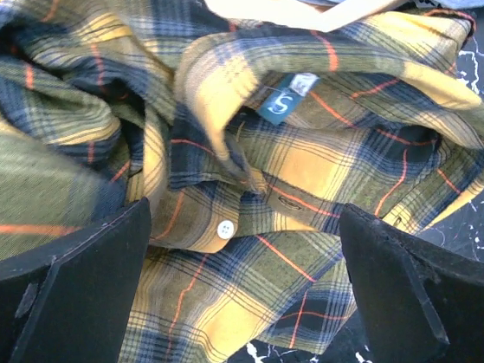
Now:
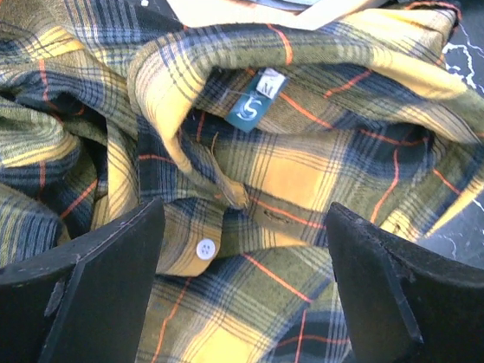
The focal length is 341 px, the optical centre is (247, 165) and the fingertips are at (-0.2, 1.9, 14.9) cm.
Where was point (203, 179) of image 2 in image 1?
[235, 166]
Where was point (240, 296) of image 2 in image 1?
[251, 273]
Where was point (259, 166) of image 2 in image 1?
[277, 155]
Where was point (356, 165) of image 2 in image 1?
[368, 161]
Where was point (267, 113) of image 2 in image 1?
[296, 108]
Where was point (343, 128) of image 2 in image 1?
[362, 127]
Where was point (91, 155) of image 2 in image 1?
[124, 135]
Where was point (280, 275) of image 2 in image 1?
[288, 257]
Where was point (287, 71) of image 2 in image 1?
[322, 73]
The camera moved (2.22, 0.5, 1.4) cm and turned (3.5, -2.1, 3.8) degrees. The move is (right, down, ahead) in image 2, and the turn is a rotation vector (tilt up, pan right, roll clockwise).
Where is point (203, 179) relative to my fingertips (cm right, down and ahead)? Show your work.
Same point in image 1: (235, 166)
Lens distortion: small
Corrected for the turn = (235, 166) rotated by (-3.5, 2.1, -3.8) degrees = (248, 187)
Parallax in x = 248 - 203 = 45 px
Pixels from centre = 248 - 247 = 1 px
Depth = (focal length * move right - pixels from centre * move ahead) / parallax = (341 * 2.22 - 1 * 1.4) / 45 = (757.02 - 1.4) / 45 = 755.62 / 45 = 16.8 cm
Right of the camera = (x - centre x) * depth / focal length = (203 - 247) * 16.8 / 341 = -2.2 cm
Down from the camera = (y - centre y) * depth / focal length = (179 - 165) * 16.8 / 341 = 0.7 cm
Offset = (right, down, depth) - fingertips = (-2.2, 0.7, 16.8) - (-0.2, 1.9, 14.9) = (-2.0, -1.2, 1.9) cm
Between the fingers? no
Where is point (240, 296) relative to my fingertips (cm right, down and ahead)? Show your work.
Same point in image 1: (251, 273)
Lens distortion: small
Corrected for the turn = (251, 273) rotated by (-3.5, 2.1, -3.8) degrees = (272, 296)
Parallax in x = 272 - 240 = 32 px
Pixels from centre = 272 - 247 = 25 px
Depth = (focal length * move right - pixels from centre * move ahead) / parallax = (341 * 2.22 - 25 * 1.4) / 32 = (757.02 - 35) / 32 = 722.02 / 32 = 22.6 cm
Right of the camera = (x - centre x) * depth / focal length = (240 - 247) * 22.6 / 341 = -0.5 cm
Down from the camera = (y - centre y) * depth / focal length = (296 - 165) * 22.6 / 341 = 8.7 cm
Offset = (right, down, depth) - fingertips = (-0.5, 8.7, 22.6) - (-0.2, 1.9, 14.9) = (-0.3, 6.8, 7.7) cm
Between the fingers? no
